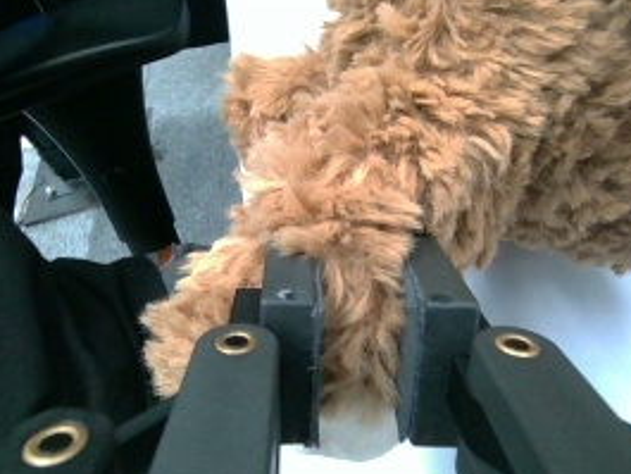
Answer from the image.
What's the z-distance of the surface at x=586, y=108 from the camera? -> 0.106 m
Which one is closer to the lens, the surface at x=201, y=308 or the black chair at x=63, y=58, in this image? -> the surface at x=201, y=308
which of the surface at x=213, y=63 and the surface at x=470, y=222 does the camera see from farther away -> the surface at x=213, y=63
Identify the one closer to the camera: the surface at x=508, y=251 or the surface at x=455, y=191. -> the surface at x=455, y=191
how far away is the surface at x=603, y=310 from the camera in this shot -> 0.205 m
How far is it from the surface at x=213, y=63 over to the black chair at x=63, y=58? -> 1.269 m
